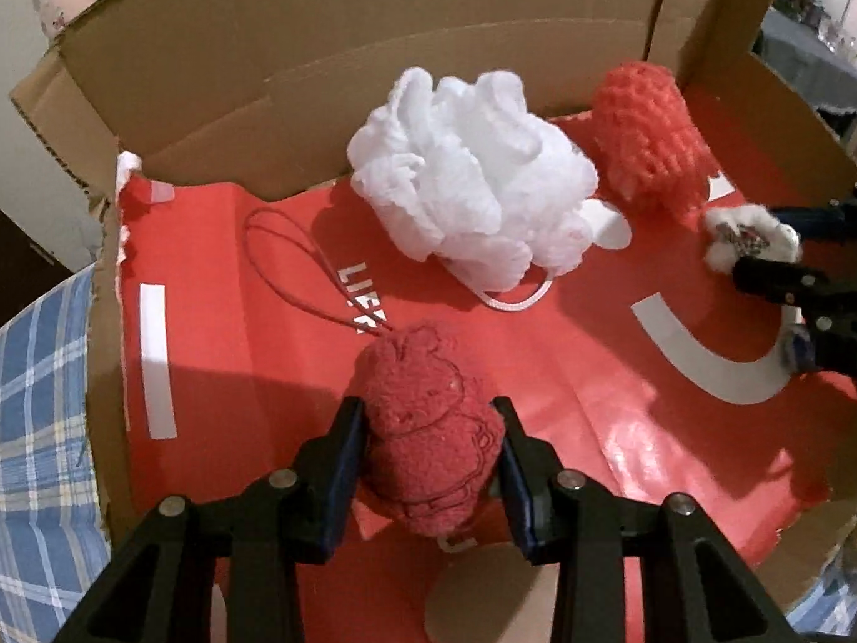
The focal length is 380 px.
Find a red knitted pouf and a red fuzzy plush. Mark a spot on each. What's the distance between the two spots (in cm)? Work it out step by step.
Red knitted pouf: pixel (650, 146), depth: about 14.4 cm
Red fuzzy plush: pixel (431, 427), depth: about 9.7 cm
Offset across the image: about 14.8 cm
Depth offset = 14.4 - 9.7 = 4.7 cm
Distance = sqrt(offset across the image^2 + depth offset^2) = sqrt(14.8^2 + 4.7^2) = 15.5 cm
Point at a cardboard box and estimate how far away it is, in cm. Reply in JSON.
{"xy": [300, 21], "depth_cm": 10.8}
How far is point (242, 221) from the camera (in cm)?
15.6
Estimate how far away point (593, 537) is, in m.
0.058
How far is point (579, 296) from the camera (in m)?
0.153
